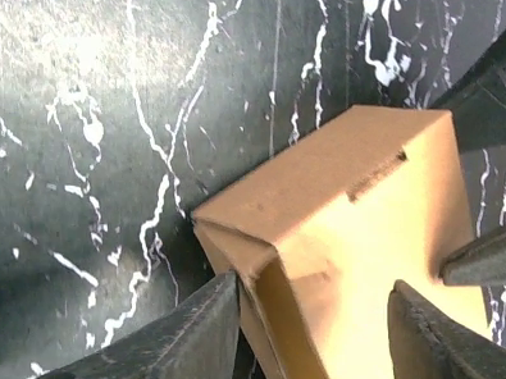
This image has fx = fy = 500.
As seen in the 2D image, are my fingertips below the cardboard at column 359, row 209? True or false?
True.
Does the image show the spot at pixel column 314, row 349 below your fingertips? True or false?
True.
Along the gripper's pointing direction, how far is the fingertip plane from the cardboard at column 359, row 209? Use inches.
About 1.1 in, forward only.
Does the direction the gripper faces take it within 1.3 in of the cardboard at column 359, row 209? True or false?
true
